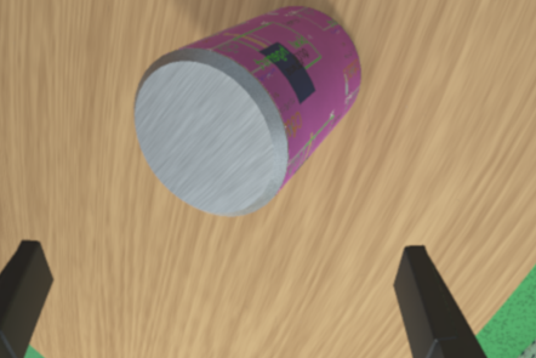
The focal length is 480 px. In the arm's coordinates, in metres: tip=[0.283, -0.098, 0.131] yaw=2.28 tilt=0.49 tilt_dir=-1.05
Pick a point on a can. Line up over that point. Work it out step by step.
Can: at (245, 107)
Spot straight below the gripper: (378, 81)
Gap right in the image ≈ -0.024 m
Gap up in the image ≈ 0.019 m (as if seen from straight overhead; perspective puts the point's pixel below the landing spot)
Image right, in the arm's axes = (cos(yaw), sin(yaw)) = (cos(2.28), sin(2.28)) = (-0.651, 0.759)
Image up, in the arm's axes = (-sin(yaw), cos(yaw)) = (-0.759, -0.651)
Move = gap right × image right + gap up × image up = -0.024 × (-0.651, 0.759) + 0.019 × (-0.759, -0.651) = (0.001, -0.031) m
Goal = tip + move = (0.283, -0.098) + (0.001, -0.031) = (0.284, -0.129) m
Length of the move = √(0.001² + (-0.031)²) = 0.031 m
Lined up already (within 0.02 m)? 0.031 ≥ 0.02, so no
